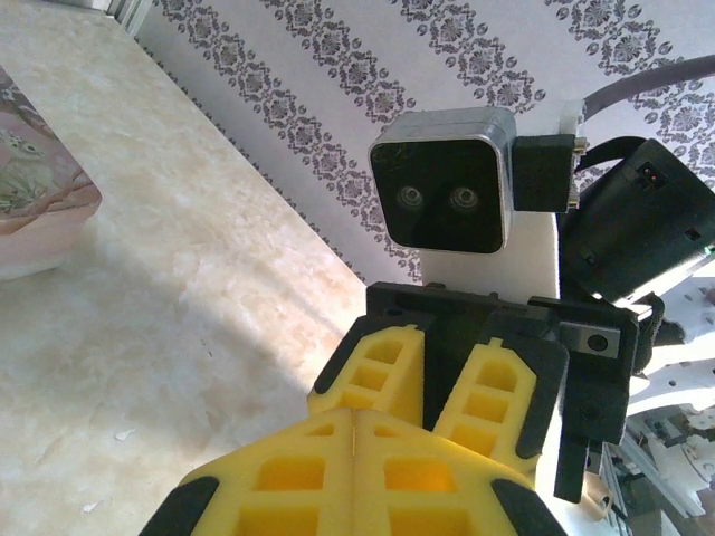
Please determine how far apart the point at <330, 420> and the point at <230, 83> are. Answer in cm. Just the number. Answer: 76.0
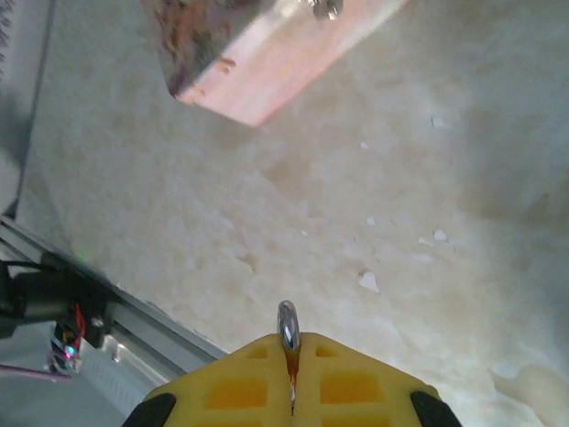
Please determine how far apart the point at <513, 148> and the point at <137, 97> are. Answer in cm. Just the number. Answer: 40.0
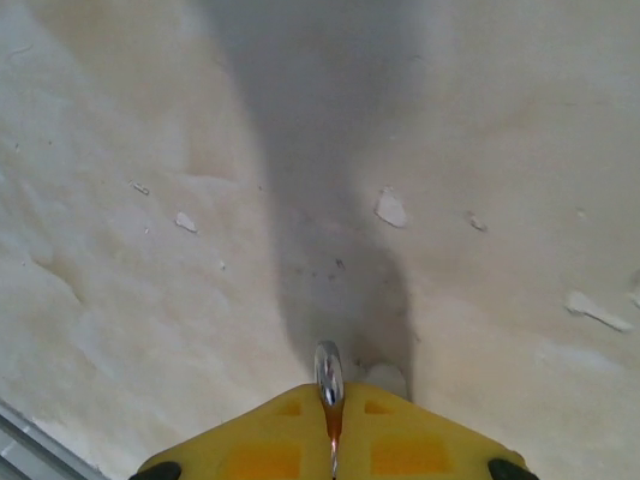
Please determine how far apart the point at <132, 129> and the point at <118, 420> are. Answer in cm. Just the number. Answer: 10.5
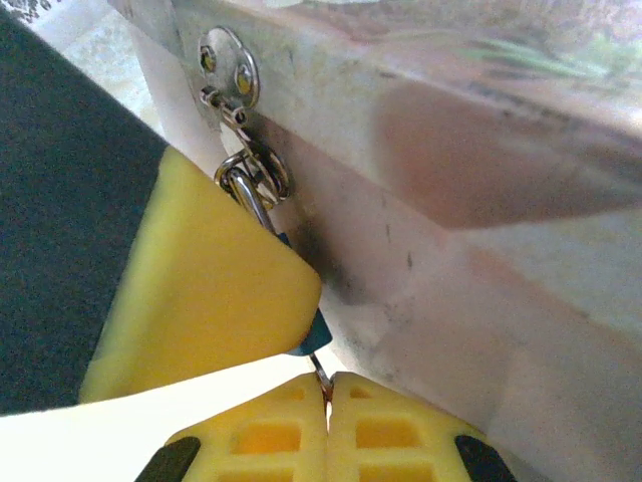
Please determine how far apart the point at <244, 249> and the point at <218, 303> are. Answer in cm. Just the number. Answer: 0.9
